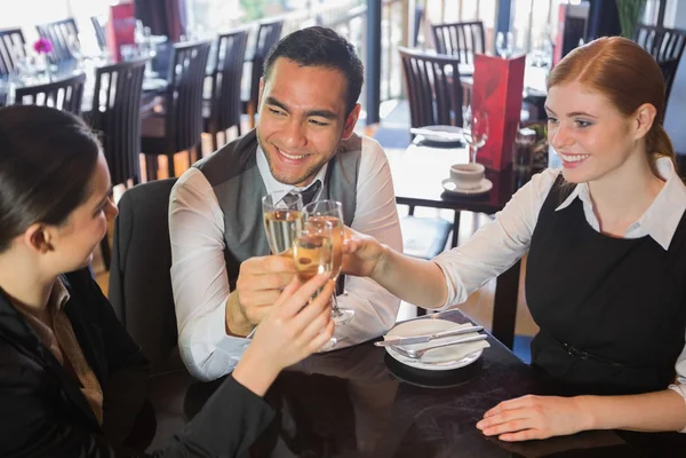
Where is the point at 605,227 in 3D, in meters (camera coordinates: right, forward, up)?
(0.59, 1.61, 0.00)

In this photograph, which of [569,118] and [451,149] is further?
[451,149]

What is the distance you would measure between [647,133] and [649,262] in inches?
11.7

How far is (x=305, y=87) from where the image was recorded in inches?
63.4

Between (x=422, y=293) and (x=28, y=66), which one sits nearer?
(x=422, y=293)

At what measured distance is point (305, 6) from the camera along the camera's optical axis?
684 centimetres

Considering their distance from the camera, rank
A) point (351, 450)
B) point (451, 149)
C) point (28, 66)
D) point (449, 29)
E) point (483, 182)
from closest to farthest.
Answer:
point (351, 450) < point (483, 182) < point (451, 149) < point (28, 66) < point (449, 29)

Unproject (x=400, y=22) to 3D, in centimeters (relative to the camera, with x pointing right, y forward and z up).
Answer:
(50, 622, 180)

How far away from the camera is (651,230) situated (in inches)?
59.6

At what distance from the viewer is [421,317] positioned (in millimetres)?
1566

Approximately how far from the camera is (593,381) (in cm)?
158

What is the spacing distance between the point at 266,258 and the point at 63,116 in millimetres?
405

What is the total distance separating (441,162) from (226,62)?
2444 millimetres

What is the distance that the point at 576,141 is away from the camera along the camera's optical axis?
1.57m

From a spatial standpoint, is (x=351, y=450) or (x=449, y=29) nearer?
(x=351, y=450)

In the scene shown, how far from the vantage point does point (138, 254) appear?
161 cm

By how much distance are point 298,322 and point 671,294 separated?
2.82 ft

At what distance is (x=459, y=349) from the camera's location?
1410 millimetres

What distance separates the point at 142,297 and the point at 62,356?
365mm

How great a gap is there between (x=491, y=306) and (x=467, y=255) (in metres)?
1.65

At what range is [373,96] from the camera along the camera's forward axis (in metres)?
6.01

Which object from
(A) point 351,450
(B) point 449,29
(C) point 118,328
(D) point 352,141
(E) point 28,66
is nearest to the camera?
(A) point 351,450

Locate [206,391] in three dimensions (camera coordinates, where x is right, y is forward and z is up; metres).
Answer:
(-0.25, 1.32, -0.30)
